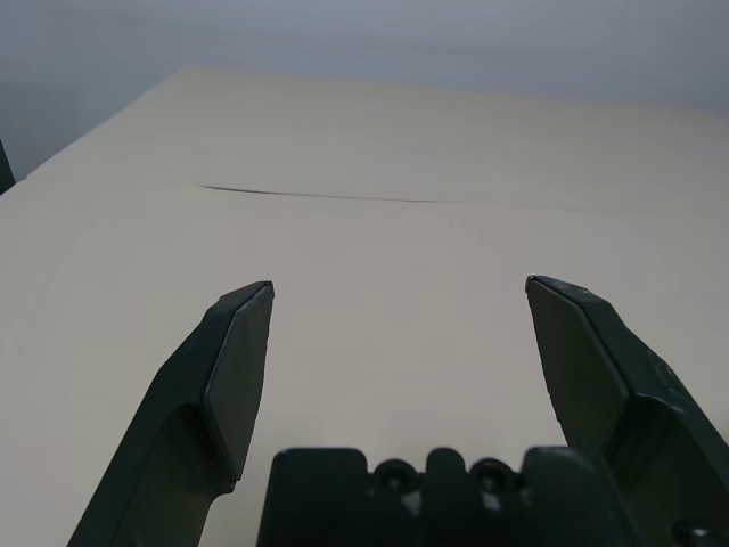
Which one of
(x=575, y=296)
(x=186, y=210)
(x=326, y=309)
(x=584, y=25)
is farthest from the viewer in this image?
(x=584, y=25)

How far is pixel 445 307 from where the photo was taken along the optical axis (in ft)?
0.913

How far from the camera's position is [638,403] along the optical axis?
74 mm

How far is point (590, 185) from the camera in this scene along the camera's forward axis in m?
0.492

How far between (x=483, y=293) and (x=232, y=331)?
0.228 meters

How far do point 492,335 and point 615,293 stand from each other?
0.120 meters

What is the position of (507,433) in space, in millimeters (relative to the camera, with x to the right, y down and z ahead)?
(64, 71, 203)

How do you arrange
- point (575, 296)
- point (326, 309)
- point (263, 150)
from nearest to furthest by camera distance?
point (575, 296) < point (326, 309) < point (263, 150)

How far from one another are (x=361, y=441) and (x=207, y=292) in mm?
129

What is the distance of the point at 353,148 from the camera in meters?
0.506

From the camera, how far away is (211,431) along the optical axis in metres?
0.081

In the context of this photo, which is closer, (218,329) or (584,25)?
(218,329)

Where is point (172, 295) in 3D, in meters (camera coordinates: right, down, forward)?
(-0.110, 0.011, 0.256)

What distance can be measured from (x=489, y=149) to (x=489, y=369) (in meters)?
0.384

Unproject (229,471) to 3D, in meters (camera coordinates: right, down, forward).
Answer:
(-0.026, 0.038, 0.087)

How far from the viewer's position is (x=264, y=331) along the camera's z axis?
11.7 centimetres

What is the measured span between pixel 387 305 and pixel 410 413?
0.262 ft

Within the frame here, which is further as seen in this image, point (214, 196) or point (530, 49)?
point (530, 49)

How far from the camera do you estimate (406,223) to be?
0.367 metres

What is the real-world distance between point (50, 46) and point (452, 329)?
1.031m

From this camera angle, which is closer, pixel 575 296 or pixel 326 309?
pixel 575 296

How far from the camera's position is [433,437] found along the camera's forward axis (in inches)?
7.79

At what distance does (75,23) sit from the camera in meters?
0.846
